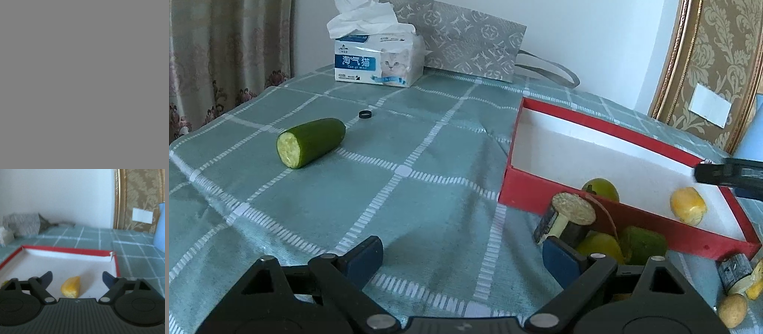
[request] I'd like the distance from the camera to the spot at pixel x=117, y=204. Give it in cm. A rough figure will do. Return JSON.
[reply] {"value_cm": 52}
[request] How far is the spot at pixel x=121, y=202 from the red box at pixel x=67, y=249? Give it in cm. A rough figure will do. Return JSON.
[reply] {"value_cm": 48}
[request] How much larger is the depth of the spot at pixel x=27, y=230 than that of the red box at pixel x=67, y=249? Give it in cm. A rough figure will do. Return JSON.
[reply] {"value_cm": 16}
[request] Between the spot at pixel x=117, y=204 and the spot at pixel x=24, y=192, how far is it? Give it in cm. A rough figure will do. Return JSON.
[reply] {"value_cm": 77}
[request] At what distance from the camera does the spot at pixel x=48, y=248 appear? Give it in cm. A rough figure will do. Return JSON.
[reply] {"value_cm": 30}
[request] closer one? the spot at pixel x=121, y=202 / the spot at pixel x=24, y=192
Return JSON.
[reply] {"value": "spot at pixel x=121, y=202"}
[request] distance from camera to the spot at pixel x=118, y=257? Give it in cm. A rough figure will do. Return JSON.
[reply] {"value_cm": 30}
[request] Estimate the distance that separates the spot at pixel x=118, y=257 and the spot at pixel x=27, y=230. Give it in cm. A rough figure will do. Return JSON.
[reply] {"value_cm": 46}
